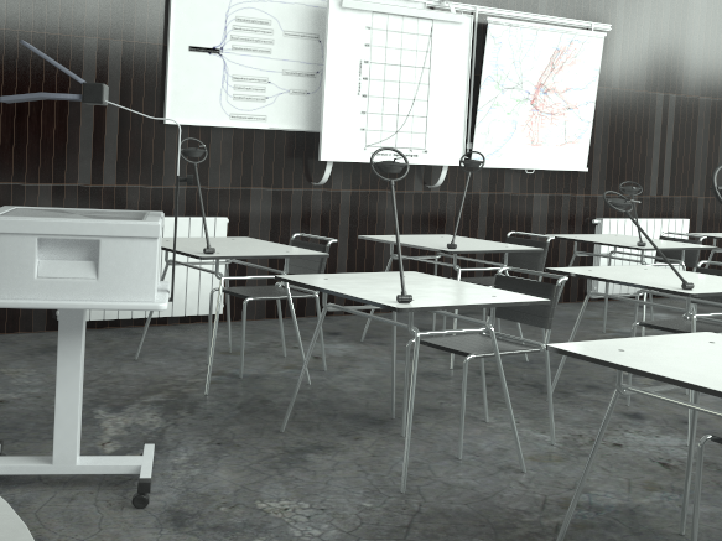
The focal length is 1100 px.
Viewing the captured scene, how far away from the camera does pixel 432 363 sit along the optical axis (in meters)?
6.17

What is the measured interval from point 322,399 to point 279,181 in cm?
242

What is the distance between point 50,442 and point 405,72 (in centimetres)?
401

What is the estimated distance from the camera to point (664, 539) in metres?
3.54

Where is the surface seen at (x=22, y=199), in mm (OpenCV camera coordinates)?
(-1956, -411, 6390)

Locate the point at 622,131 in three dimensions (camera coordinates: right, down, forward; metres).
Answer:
(2.15, -1.14, 8.95)

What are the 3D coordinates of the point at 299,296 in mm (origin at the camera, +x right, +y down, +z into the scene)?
(-318, 131, 5693)

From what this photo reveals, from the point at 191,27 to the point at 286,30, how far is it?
0.67 meters

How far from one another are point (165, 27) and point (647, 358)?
4548 mm

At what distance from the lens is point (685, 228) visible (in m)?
9.38

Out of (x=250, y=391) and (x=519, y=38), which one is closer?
(x=250, y=391)

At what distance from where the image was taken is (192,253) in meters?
5.19

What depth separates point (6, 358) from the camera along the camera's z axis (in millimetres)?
5804

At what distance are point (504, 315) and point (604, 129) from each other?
4.54 metres

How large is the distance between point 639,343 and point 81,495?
6.18 feet

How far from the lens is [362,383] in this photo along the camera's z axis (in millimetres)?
5589

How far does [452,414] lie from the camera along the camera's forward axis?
5.04 meters

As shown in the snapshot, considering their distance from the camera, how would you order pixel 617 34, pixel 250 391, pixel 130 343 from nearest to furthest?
1. pixel 250 391
2. pixel 130 343
3. pixel 617 34

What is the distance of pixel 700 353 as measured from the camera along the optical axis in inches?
123

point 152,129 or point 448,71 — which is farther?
point 448,71

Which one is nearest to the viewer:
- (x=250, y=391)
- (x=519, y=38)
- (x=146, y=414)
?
(x=146, y=414)

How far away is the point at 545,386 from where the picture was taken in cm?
569

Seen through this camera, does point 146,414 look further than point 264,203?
No
